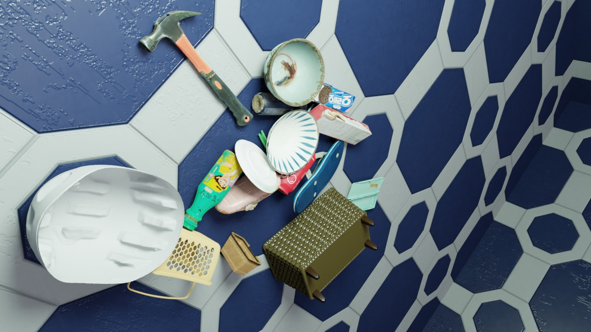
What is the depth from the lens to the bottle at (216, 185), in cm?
103.7
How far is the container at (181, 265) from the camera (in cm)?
99.6
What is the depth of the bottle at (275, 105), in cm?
109.6
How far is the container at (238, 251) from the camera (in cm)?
116.8
